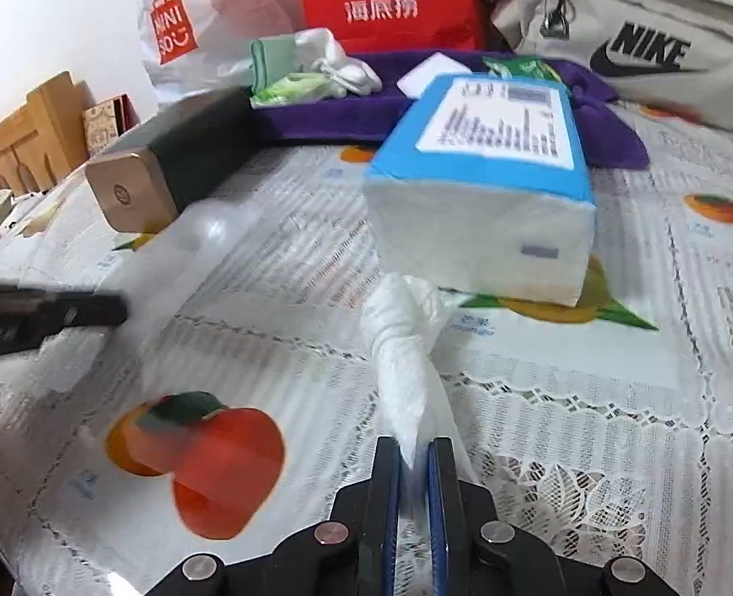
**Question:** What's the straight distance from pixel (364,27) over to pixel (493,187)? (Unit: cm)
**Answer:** 45

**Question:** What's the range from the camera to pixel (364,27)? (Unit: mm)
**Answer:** 468

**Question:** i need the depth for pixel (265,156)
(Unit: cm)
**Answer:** 33

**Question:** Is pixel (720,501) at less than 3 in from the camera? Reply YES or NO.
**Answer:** NO

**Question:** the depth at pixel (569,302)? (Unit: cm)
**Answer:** 17

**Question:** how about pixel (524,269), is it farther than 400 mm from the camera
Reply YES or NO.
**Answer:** NO

